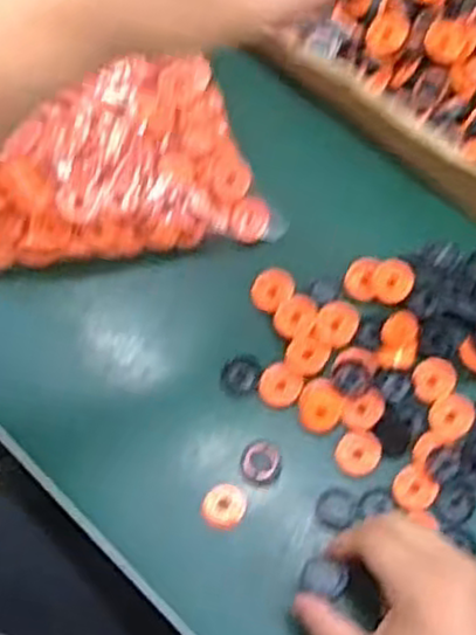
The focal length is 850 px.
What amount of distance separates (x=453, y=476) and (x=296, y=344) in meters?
0.129

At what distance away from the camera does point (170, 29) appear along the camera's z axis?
310 mm

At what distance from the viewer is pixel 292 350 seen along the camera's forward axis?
1.802 feet

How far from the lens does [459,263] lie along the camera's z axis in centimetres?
57.6

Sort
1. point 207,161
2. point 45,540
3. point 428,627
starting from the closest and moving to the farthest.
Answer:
point 428,627 → point 207,161 → point 45,540

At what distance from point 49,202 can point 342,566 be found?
0.951ft

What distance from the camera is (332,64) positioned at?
1.930ft

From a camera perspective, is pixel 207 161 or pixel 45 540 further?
pixel 45 540

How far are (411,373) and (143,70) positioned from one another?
25.8cm

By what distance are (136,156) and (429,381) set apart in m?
0.236

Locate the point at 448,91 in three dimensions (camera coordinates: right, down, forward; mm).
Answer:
(141, -149, 586)

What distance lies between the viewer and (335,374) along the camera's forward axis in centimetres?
54.2

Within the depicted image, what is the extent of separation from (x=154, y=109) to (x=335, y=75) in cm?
12.3

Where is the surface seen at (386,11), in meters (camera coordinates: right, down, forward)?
(0.103, -0.209, 0.608)

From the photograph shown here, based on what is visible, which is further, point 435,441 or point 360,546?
point 435,441

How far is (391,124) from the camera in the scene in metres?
0.583

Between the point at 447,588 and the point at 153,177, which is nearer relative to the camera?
the point at 447,588

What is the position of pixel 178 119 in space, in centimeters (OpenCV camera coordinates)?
(-3.9, -12.8, 57.6)

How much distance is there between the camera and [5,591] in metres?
0.650

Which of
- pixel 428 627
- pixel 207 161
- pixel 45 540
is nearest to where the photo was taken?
pixel 428 627

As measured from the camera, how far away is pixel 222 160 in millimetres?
585

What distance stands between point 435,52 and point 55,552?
468 mm

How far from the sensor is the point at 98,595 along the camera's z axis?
2.141 feet
